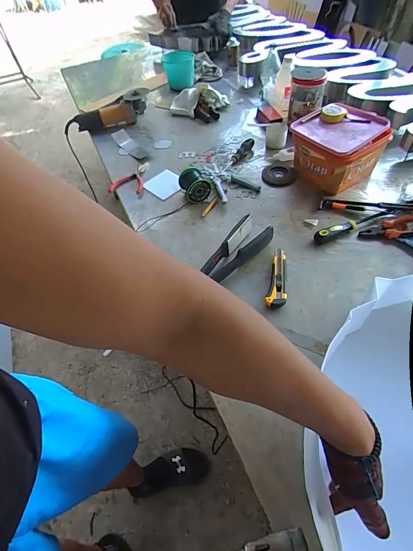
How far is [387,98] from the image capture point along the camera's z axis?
1.004 m

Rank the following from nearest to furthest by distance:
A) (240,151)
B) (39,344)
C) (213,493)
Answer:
(240,151) < (213,493) < (39,344)

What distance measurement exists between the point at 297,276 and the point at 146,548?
101.6cm

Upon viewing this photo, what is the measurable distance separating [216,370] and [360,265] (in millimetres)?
575

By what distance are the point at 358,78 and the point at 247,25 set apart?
714 millimetres

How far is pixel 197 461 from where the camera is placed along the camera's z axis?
1.116 metres

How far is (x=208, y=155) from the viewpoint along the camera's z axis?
1039 millimetres

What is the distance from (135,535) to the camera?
1.042m

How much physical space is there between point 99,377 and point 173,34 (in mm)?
1682

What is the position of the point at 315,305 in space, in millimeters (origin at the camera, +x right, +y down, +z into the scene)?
(229, 63, 662)

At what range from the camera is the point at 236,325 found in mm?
249

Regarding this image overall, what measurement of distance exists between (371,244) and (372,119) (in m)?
0.355

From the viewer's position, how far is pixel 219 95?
3.958 ft

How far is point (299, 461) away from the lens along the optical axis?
486 millimetres

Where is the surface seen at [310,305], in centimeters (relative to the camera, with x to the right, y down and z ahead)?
(21.8, 6.3, 66.3)

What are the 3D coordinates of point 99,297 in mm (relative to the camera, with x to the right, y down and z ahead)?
(-63, 13, 187)

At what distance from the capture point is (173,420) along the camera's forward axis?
124.8 centimetres

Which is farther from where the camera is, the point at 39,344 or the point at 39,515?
the point at 39,344

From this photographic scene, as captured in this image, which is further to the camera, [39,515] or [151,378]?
[151,378]

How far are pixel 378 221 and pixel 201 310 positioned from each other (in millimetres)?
721

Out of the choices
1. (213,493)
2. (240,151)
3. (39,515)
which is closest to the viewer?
(39,515)

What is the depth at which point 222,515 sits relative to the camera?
3.474 feet

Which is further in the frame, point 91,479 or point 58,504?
point 91,479
